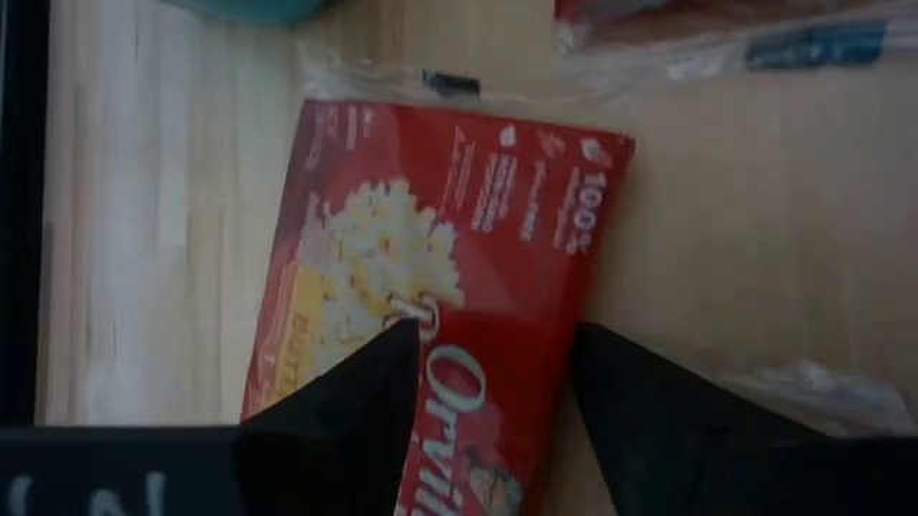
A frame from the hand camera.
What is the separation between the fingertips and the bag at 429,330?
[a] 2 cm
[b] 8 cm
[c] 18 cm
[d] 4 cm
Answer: a
